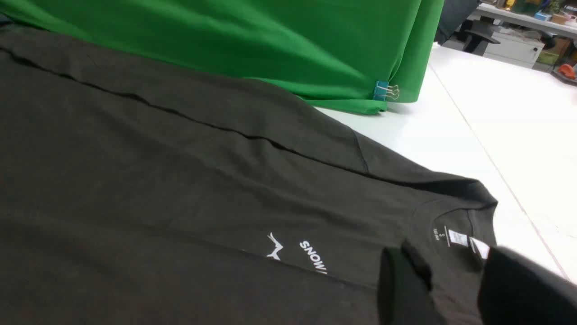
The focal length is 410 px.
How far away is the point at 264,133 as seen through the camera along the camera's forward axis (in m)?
0.544

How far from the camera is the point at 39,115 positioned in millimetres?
461

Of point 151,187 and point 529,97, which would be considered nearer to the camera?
point 151,187

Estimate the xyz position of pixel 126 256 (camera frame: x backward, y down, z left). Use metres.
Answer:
(-0.327, 0.069, 0.135)

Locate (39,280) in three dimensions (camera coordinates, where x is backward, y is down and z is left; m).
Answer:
(-0.291, 0.078, 0.182)

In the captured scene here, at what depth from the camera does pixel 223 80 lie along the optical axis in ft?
2.128

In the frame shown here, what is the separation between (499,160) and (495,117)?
8.02 inches

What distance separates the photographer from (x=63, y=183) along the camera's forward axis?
0.382 meters

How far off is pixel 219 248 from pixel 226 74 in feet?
1.306

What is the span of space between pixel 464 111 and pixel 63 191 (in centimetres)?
69.9

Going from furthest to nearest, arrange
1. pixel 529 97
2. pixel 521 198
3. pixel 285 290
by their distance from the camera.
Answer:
1. pixel 529 97
2. pixel 521 198
3. pixel 285 290

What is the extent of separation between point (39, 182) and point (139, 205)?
9.3 cm

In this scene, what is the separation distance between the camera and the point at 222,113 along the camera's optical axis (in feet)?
1.858

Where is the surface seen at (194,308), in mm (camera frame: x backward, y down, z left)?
(-303, 102, 75)

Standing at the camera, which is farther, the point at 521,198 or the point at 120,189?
the point at 521,198

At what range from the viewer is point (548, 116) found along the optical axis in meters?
0.892

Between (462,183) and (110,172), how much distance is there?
407 mm

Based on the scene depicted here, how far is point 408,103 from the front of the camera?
69.9 centimetres

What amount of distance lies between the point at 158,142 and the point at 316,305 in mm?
263

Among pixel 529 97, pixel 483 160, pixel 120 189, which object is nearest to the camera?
pixel 120 189

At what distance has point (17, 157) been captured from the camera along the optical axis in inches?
15.64

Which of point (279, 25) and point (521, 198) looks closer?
point (521, 198)

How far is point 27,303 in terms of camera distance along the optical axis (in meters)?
0.275
